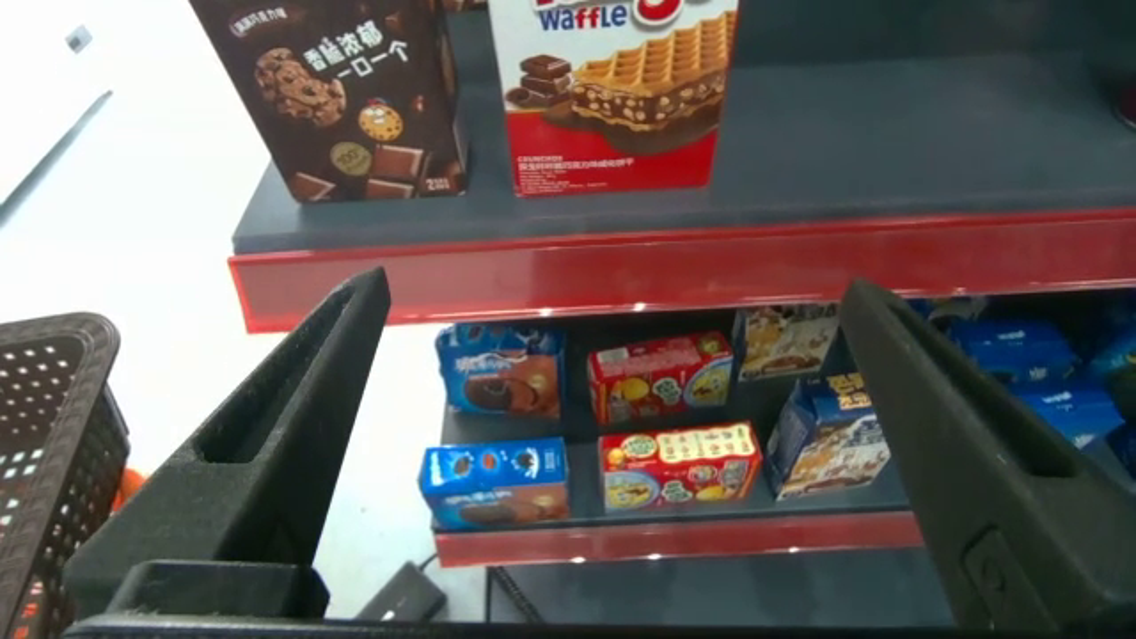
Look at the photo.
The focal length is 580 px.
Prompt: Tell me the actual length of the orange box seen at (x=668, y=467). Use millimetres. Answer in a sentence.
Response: The overall length of the orange box seen at (x=668, y=467) works out to 146 mm.

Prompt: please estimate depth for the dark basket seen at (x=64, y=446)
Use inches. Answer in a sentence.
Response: The z-distance from the camera to the dark basket seen at (x=64, y=446) is 11.2 in.

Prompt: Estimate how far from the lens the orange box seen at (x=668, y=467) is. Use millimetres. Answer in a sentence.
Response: The z-distance from the camera to the orange box seen at (x=668, y=467) is 535 mm.

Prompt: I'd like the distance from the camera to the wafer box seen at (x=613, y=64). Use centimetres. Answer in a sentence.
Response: The estimated depth of the wafer box seen at (x=613, y=64) from the camera is 23.7 cm.

